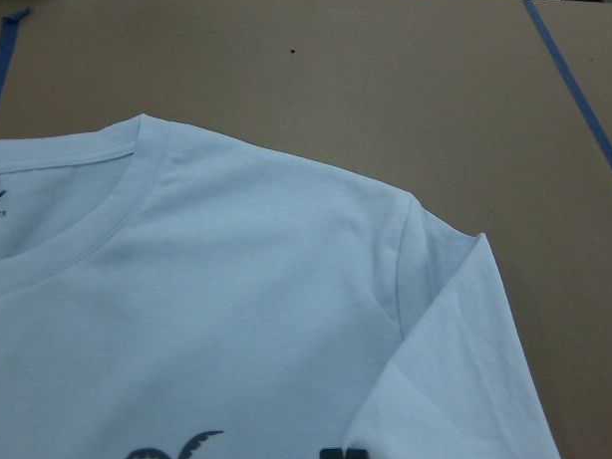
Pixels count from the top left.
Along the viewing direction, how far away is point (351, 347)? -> about 0.225 meters
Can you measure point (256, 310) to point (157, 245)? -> about 0.062 meters
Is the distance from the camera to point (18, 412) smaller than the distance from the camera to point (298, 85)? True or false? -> true
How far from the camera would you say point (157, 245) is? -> about 0.238 meters
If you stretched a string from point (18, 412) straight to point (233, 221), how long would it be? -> about 0.129 meters
